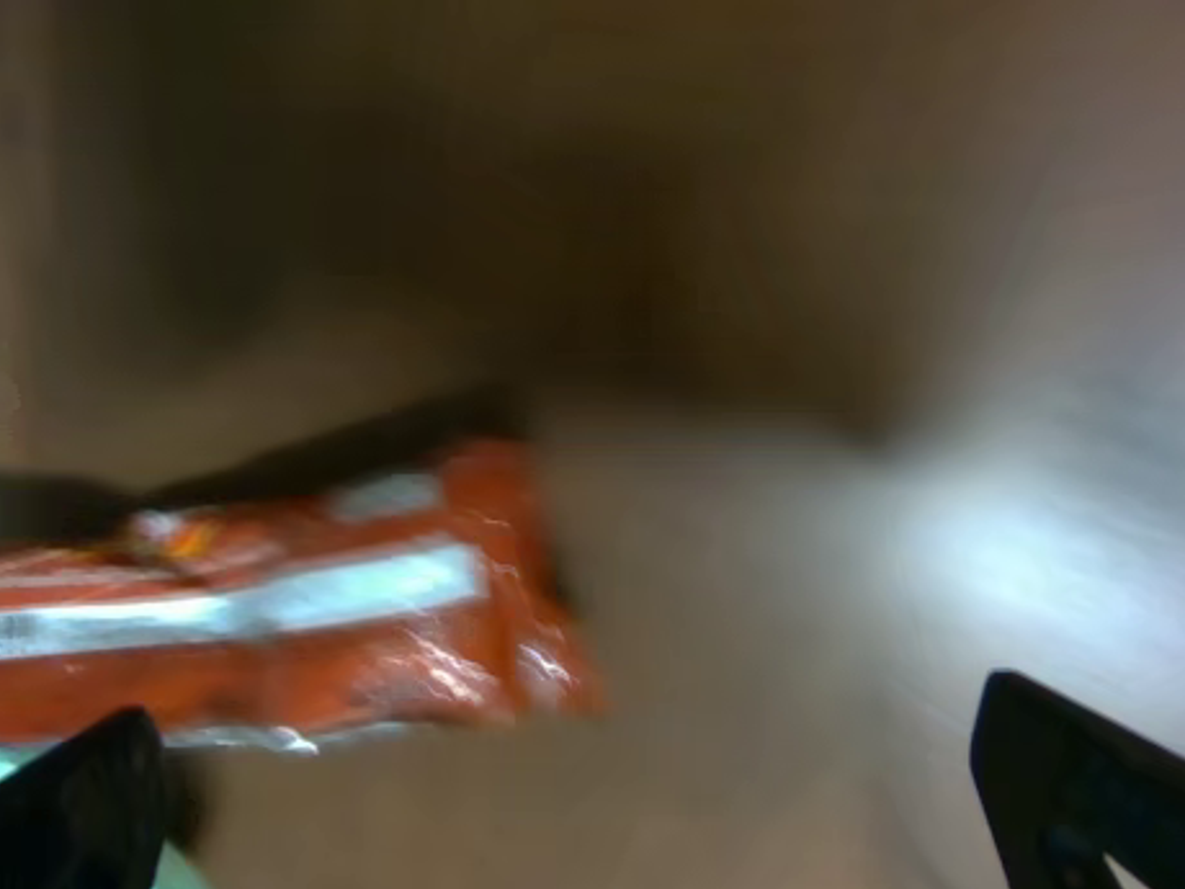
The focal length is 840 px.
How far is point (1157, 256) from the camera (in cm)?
11.6
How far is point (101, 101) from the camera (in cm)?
15.1
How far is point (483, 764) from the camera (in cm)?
17.8
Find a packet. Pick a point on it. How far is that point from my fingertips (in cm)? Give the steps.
Where the fingertips would meet: pixel (547, 767), depth ~ 9.5 cm
Packet: pixel (289, 619), depth ~ 14.9 cm
Ahead = object depth - fingertip depth = 14.9 - 9.5 = 5.4 cm
Right of the fingertips ~ -4.6 cm
Down from the fingertips ~ -0.6 cm
Straight-line distance = sqrt(ahead**2 + right**2 + down**2) = sqrt(5.4**2 + (-4.6)**2 + (-0.6)**2) = 7.1 cm
